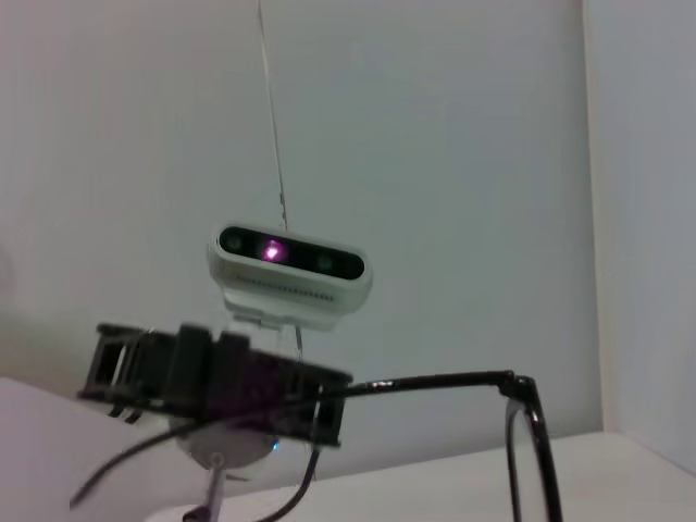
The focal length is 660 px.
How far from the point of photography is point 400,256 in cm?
80.2

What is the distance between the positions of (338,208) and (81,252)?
29.5 cm

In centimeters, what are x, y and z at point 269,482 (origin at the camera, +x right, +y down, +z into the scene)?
(-10.3, 26.4, 79.4)

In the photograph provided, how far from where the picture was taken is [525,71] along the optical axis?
808 millimetres

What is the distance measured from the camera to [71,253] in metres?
0.741

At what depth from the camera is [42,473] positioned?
756 millimetres

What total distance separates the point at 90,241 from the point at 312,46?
33.4cm

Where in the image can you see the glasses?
(522, 436)

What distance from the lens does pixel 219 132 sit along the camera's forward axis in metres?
0.751

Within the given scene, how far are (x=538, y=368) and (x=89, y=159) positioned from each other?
595mm

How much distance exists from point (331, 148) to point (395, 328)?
233mm

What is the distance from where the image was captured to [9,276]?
72.9 cm

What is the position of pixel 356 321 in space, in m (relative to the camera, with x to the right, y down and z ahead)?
(0.001, 0.072, 0.801)

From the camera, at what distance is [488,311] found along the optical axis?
0.829 meters

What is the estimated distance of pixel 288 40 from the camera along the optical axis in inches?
29.52
